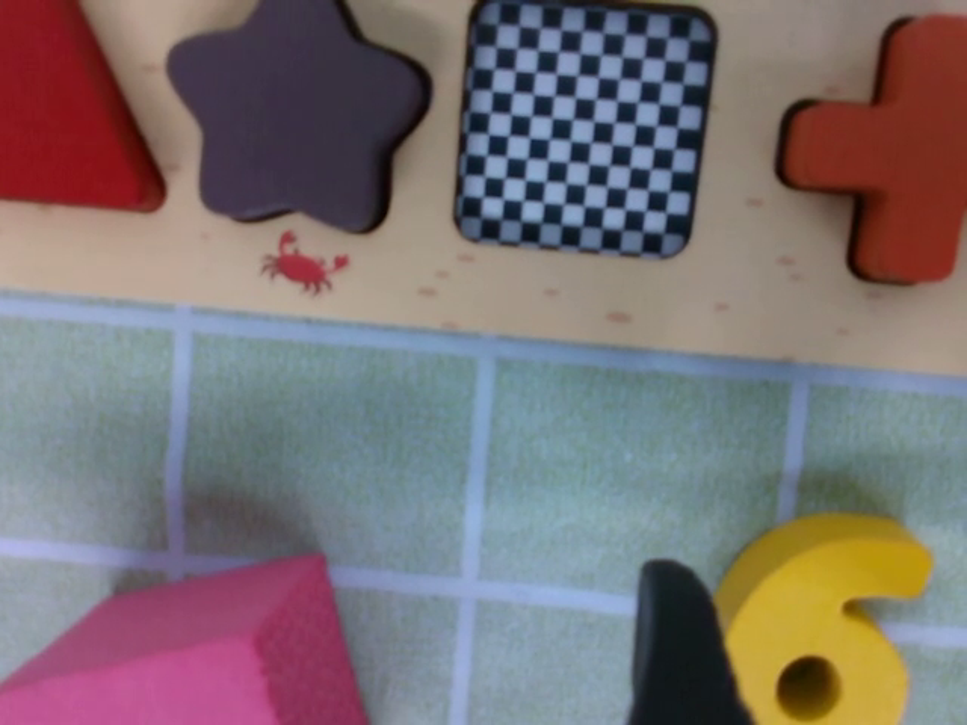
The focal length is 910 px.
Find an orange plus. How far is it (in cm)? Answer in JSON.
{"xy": [892, 144], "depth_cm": 12.6}
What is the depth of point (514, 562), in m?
0.157
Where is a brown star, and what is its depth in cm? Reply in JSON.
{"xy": [296, 107], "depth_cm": 13.3}
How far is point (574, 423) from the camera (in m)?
0.154
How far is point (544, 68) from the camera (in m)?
0.138
